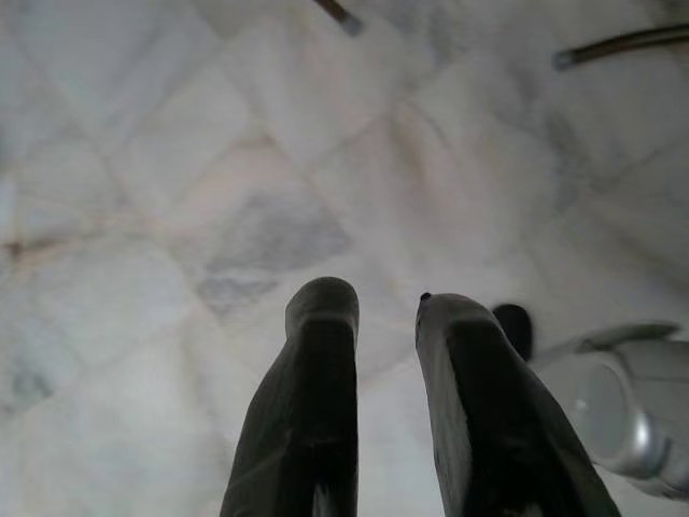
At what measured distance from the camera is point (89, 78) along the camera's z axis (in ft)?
2.727

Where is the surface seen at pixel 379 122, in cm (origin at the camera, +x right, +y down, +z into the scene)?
(4.7, -20.8, 67.4)

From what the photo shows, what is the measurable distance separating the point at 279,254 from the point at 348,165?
174mm

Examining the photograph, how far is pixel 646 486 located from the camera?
267 mm

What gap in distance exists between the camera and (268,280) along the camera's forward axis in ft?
2.238

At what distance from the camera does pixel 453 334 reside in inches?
2.92

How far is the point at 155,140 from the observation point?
0.786 metres

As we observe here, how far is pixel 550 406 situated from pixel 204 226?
27.79 inches

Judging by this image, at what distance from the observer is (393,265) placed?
0.654 meters

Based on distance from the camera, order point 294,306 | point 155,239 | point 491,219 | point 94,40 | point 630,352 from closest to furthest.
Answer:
point 294,306, point 630,352, point 491,219, point 155,239, point 94,40

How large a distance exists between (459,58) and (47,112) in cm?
76.4

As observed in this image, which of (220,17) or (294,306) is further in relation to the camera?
(220,17)

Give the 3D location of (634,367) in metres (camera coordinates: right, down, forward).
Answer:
(0.184, 0.071, 0.281)

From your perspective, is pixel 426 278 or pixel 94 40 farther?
pixel 94 40

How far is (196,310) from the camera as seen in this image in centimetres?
70.2

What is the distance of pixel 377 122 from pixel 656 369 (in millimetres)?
512

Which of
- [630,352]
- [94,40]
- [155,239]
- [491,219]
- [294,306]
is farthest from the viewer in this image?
[94,40]

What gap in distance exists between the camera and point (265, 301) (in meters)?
0.680

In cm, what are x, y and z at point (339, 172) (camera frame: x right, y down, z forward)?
(-1.4, -13.0, 67.8)

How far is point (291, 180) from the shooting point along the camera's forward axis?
2.267 feet

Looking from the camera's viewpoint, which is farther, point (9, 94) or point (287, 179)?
point (9, 94)

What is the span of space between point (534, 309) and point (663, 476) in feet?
1.240

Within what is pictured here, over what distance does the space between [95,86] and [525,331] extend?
2.868 ft
